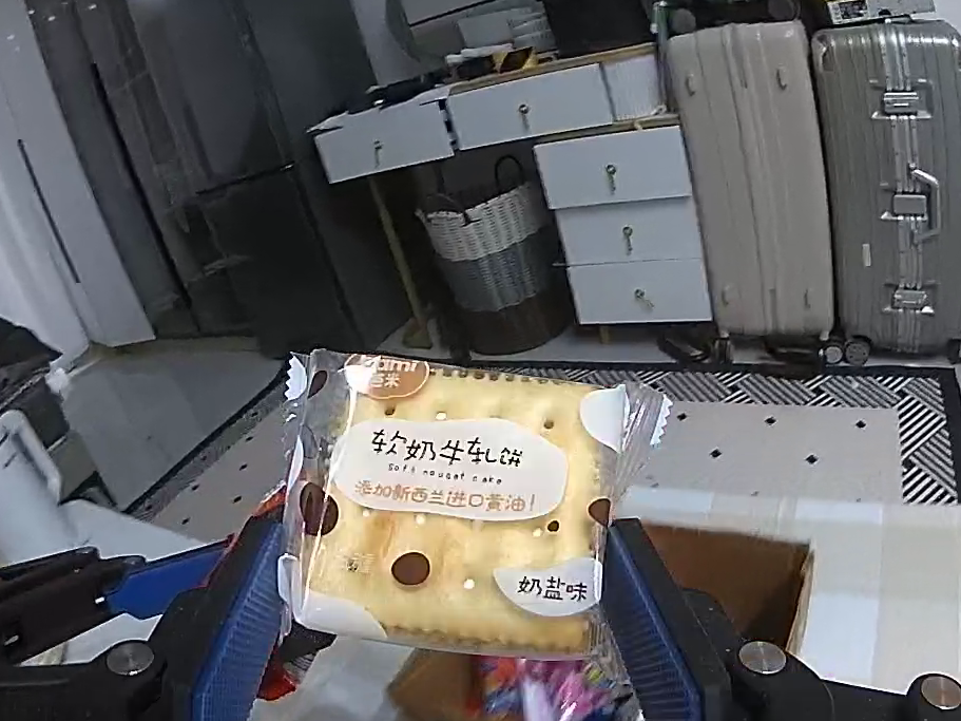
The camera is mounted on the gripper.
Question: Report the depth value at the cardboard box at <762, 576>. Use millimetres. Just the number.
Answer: 334

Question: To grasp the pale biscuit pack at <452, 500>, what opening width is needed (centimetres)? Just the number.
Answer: 5.7

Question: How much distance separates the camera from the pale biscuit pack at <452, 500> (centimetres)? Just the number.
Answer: 11.0

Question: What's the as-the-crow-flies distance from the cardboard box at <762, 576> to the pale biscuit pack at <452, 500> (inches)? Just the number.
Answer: 12.1

